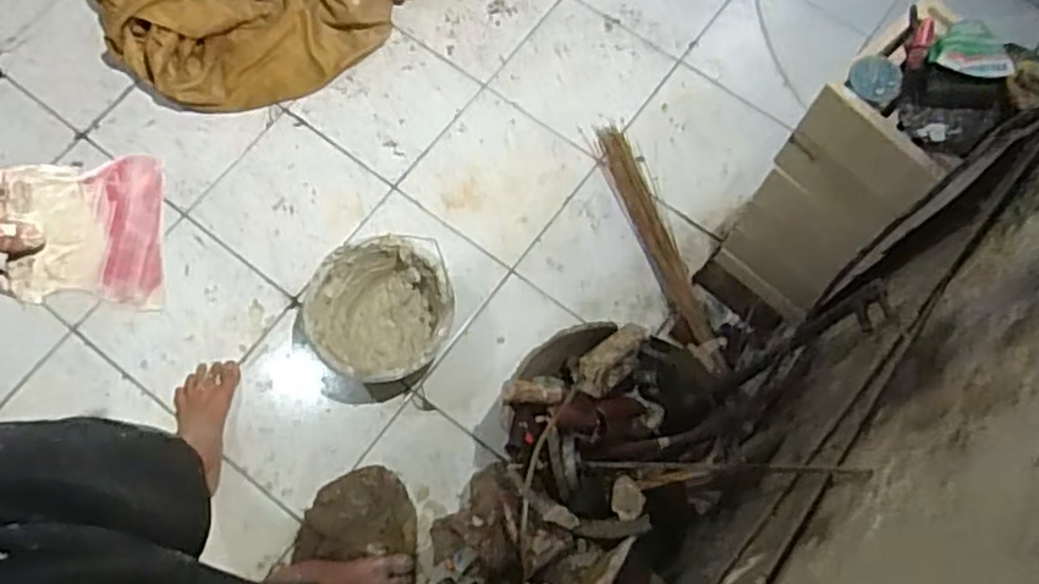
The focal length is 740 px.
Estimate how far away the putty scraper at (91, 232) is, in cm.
57.2
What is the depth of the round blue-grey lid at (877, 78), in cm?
88.7
